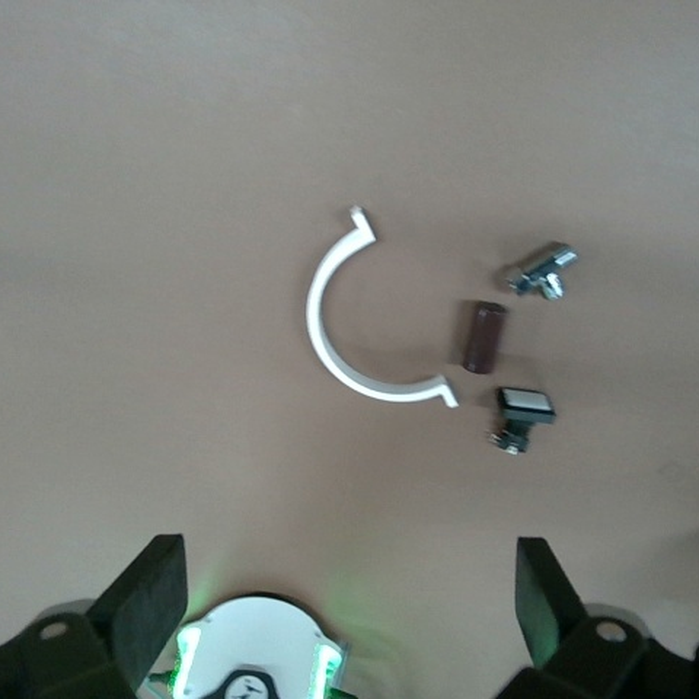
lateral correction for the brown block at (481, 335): Right.
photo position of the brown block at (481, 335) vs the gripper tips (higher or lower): Higher.
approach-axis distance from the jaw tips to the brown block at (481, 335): 343 millimeters.
